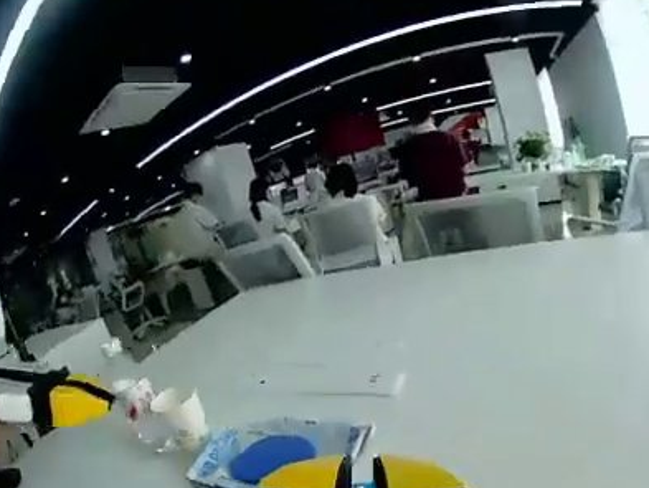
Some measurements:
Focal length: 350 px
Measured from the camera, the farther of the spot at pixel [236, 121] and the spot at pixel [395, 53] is the spot at pixel [236, 121].
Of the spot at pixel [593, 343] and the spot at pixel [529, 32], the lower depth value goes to the spot at pixel [593, 343].
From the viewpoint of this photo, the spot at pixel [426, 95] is 4.28 m away.
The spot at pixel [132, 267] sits 4.04 m from the camera.
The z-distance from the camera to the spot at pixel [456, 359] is 0.46 m.
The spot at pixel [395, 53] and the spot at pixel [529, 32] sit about 1.72 m from each other.
